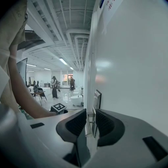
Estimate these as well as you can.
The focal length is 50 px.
Please verify whether the lens is less than 8 cm from the handle seen at (89,126). Write 1 for yes and 0 for no. Answer: 0
Where along the depth axis is the spot at pixel (103,102), counting from the camera? Answer: ~16.9 cm
What margin of depth does the spot at pixel (60,59) have over the spot at pixel (123,68)? Answer: ~252.6 cm
